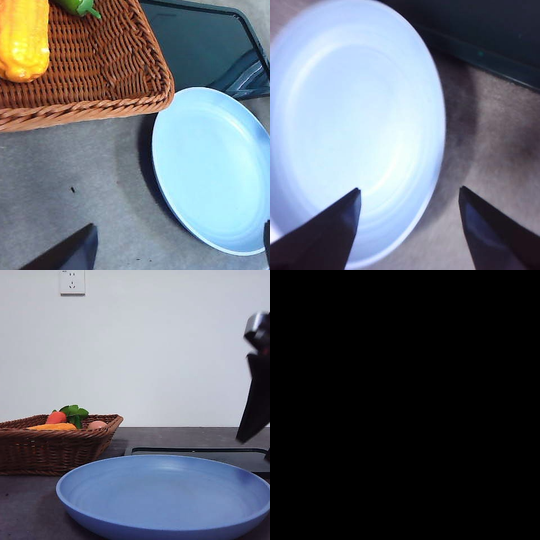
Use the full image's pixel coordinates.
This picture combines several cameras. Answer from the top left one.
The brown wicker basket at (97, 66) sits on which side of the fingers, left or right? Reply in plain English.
With the gripper as reference, the brown wicker basket at (97, 66) sits to the left.
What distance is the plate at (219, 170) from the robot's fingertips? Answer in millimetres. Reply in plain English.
Measured from the fingertips, the plate at (219, 170) is 279 mm away.
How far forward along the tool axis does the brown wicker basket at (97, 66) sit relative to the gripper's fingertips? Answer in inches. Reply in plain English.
The approach depth from the fingertips to the brown wicker basket at (97, 66) is about 9.8 in.
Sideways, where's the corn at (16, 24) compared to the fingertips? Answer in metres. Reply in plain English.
The left/right displacement of the corn at (16, 24) relative to the tool tip is 0.127 m left.
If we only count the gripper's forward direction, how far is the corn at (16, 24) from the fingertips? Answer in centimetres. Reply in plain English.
Depth-wise, along the approach, the corn at (16, 24) lies in front of the fingers by 16.5 cm.
